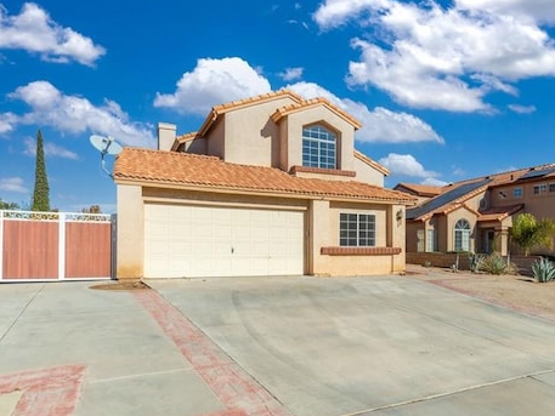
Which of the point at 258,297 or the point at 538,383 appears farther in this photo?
the point at 258,297

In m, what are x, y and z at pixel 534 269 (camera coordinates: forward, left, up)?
(17.13, -10.81, -2.61)

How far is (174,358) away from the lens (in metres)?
6.51

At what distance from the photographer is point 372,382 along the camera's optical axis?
19.0ft

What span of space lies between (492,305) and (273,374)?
25.9 ft

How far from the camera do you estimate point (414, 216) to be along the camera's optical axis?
3255cm

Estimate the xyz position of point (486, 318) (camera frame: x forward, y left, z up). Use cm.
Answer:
(982, -496, -263)

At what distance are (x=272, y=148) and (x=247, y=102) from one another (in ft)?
7.26

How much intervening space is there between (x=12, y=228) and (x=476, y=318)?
12600mm

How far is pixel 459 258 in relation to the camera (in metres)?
22.3

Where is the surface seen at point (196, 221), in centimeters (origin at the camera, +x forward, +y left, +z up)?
(1428, 261, -42)

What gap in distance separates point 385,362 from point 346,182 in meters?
12.4

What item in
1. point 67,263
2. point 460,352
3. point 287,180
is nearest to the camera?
point 460,352

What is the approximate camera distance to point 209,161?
55.9 feet

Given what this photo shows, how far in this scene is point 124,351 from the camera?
674cm

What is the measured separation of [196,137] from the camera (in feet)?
69.2

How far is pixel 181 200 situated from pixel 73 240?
3258 millimetres

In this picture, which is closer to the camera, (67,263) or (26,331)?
(26,331)

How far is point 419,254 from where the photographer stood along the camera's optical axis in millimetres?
26755

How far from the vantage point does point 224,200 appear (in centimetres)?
1461

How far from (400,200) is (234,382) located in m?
13.3

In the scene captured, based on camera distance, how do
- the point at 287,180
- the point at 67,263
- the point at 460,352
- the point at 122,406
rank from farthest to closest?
the point at 287,180 > the point at 67,263 > the point at 460,352 > the point at 122,406

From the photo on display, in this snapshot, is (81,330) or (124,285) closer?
(81,330)
